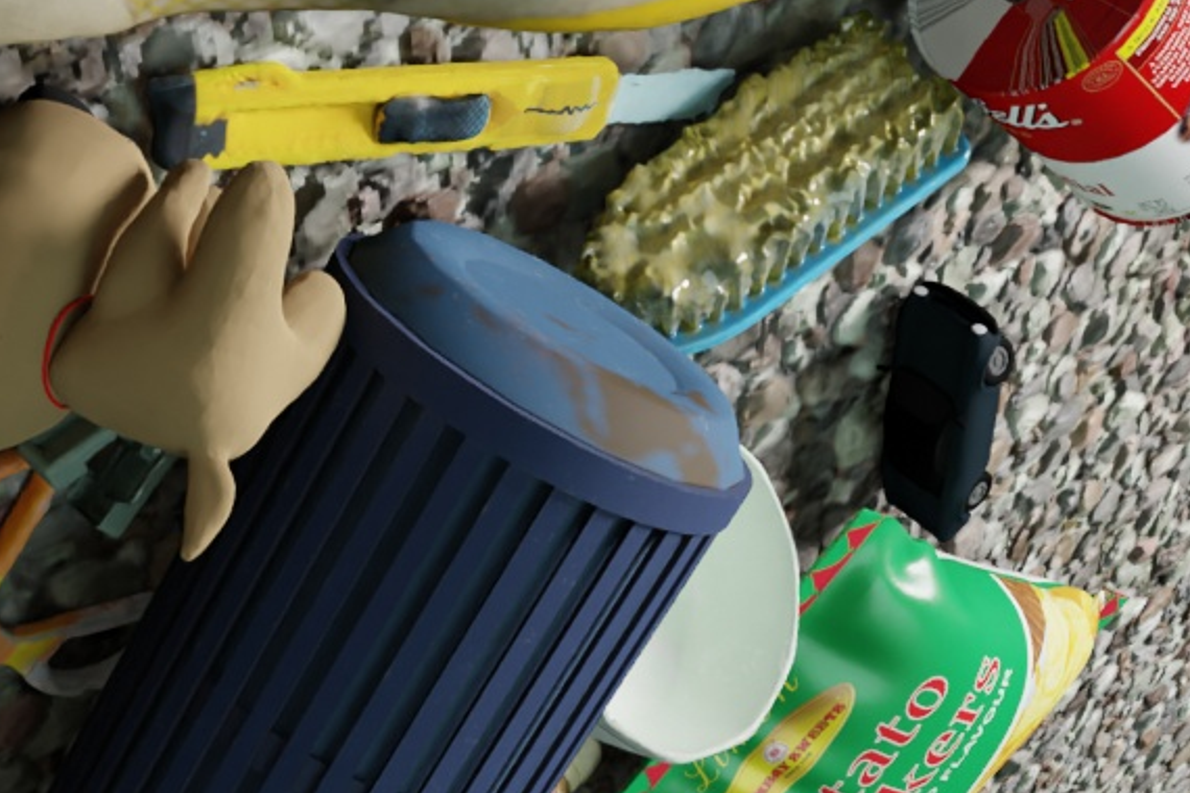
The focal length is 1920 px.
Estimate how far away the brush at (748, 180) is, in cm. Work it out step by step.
Edge pixels: (613, 299), (925, 72)
Real size across the line of sight ≈ 12.1 cm
Size in pixels = √((925 − 613)² + (299 − 72)²) = 386 px
Distance = focal length × real size ÷ size in pixels = 1920 × 12.1 ÷ 386 = 60.2 cm
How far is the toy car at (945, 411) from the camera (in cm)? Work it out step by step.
Edge pixels: (969, 297), (922, 529)
Real size across the line of sight ≈ 9.0 cm
Size in pixels = √((969 − 922)² + (529 − 297)²) = 237 px
Distance = focal length × real size ÷ size in pixels = 1920 × 9.0 ÷ 237 = 72.9 cm
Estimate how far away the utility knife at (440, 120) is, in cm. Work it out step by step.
Edge pixels: (146, 112), (730, 86)
Real size across the line of sight ≈ 16.2 cm
Size in pixels = √((730 − 146)² + (112 − 86)²) = 585 px
Distance = focal length × real size ÷ size in pixels = 1920 × 16.2 ÷ 585 = 53.2 cm
